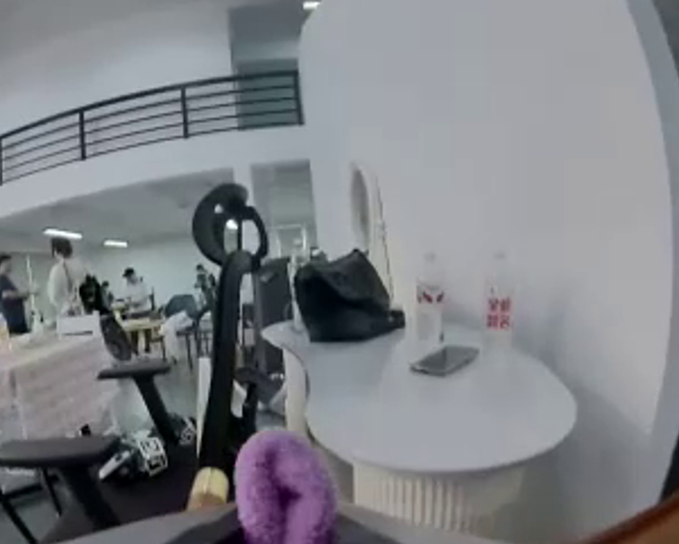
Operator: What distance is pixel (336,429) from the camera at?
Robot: 40.3 cm
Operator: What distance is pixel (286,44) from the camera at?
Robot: 489.6 cm
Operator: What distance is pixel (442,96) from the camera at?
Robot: 115.3 cm
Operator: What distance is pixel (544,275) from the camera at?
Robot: 76.4 cm
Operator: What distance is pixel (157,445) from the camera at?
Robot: 77.4 cm
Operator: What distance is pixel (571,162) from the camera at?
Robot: 66.0 cm
